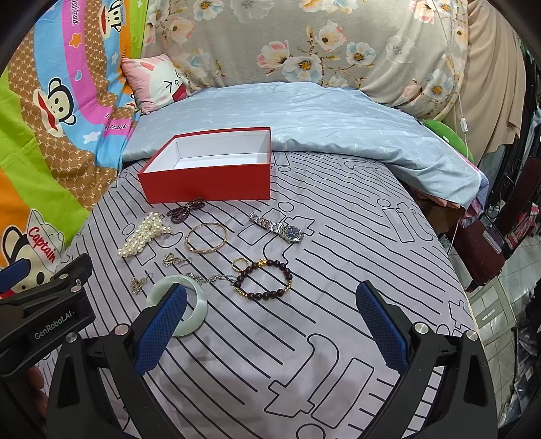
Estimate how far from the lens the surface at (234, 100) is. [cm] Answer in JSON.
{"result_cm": 79}
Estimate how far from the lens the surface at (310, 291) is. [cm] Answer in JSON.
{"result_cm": 23}
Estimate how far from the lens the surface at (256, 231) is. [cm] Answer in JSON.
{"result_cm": 29}
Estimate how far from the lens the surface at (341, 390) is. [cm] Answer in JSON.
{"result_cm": 14}
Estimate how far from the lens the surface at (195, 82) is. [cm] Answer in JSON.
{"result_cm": 96}
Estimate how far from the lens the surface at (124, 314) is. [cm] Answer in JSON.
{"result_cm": 19}
